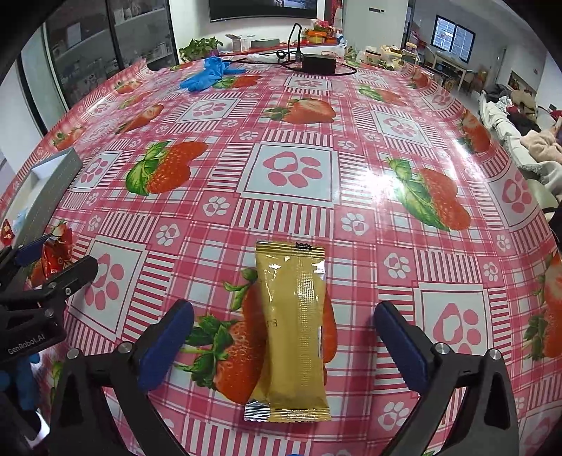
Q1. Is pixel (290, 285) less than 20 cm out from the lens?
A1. yes

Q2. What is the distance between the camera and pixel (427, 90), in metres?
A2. ~0.278 m

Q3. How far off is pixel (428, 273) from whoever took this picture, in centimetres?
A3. ~12.0 cm

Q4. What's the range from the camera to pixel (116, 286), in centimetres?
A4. ~11.5 cm

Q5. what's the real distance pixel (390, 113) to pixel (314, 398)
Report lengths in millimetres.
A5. ~325 mm

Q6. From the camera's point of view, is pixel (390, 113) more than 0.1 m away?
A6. yes

